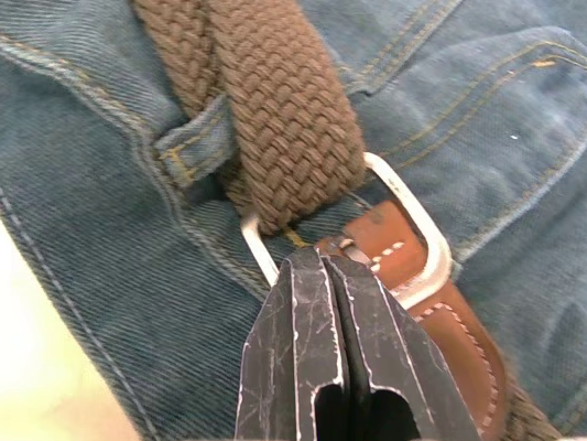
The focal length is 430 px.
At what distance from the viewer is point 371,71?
15.5 centimetres

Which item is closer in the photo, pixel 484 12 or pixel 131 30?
pixel 131 30

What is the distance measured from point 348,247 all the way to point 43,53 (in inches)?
3.51

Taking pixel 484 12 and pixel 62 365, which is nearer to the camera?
pixel 62 365

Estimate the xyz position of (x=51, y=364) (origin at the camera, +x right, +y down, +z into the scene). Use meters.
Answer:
(-0.060, 0.036, 0.106)

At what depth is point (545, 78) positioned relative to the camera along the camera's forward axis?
0.540 feet

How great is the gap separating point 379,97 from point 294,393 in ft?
0.362

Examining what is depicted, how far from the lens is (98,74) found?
0.104 metres

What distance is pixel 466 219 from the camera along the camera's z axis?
125 mm

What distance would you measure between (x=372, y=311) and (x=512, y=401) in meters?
0.056

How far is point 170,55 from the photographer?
0.359ft

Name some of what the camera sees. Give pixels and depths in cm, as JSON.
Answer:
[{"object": "silver buckle", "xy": [409, 224], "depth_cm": 11.5}]

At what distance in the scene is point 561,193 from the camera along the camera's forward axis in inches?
5.53

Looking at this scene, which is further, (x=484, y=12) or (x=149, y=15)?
(x=484, y=12)

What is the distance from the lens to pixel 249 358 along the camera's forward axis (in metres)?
0.066

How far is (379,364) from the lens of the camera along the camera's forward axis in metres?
0.063

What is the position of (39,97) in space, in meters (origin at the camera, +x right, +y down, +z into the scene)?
(-0.066, -0.032, 0.111)
